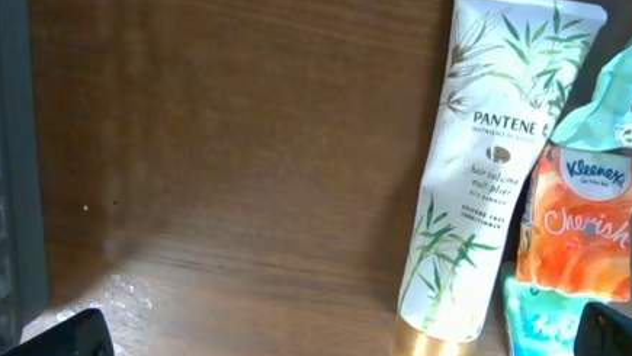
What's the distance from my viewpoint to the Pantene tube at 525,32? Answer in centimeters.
approx. 23.4 cm
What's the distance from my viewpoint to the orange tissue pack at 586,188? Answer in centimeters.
approx. 23.8 cm
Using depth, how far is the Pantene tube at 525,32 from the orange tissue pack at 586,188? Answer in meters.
approx. 0.084 m
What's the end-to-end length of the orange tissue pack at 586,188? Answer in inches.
approx. 2.9 in
